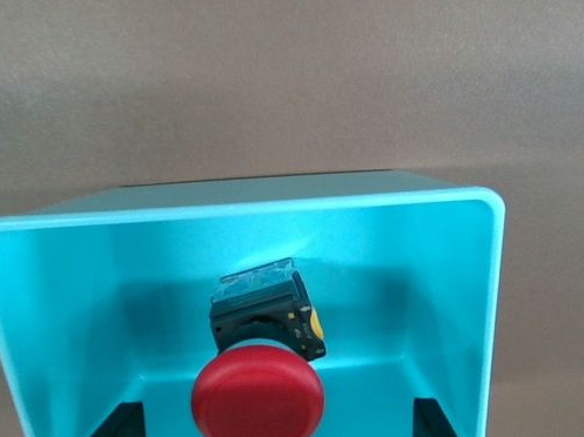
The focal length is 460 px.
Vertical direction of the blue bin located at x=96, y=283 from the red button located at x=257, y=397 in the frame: up
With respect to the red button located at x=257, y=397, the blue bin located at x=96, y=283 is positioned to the left in the frame.
